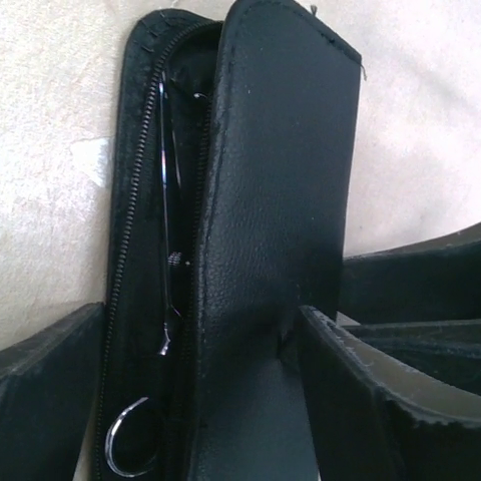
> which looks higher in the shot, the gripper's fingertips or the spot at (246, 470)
the gripper's fingertips
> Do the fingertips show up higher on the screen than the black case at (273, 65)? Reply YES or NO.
NO
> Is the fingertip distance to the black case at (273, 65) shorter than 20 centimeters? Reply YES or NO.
YES
